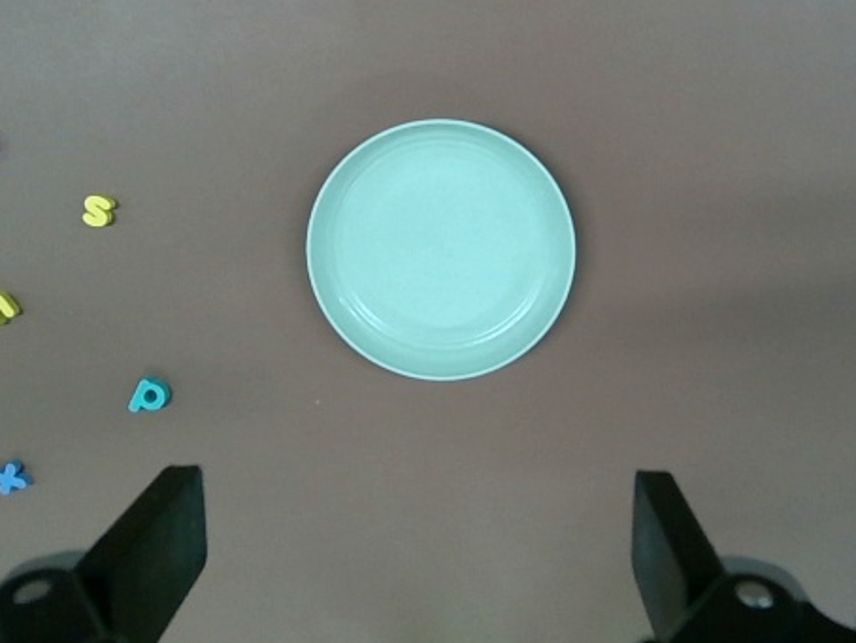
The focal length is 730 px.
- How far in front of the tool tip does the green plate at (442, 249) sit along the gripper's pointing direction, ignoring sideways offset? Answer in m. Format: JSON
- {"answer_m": 0.396}
